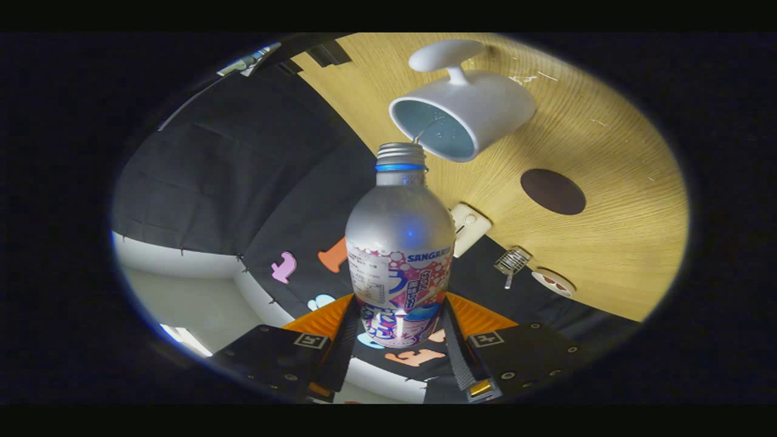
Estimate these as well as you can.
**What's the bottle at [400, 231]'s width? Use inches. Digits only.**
2.2

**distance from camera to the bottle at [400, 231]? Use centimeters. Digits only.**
9.1

